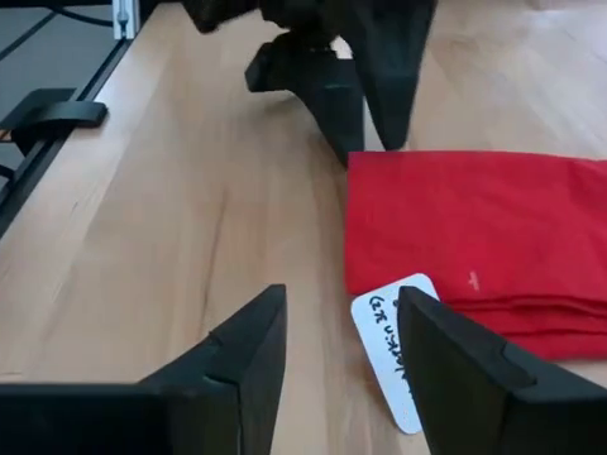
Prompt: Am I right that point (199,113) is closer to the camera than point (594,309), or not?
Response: No.

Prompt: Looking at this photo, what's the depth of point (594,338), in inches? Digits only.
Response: 6.2

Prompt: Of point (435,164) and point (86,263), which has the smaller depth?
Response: point (86,263)

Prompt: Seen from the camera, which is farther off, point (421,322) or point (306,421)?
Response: point (306,421)

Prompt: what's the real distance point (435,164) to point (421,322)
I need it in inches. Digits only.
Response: 6.5

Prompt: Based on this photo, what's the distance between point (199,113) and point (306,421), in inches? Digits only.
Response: 9.0

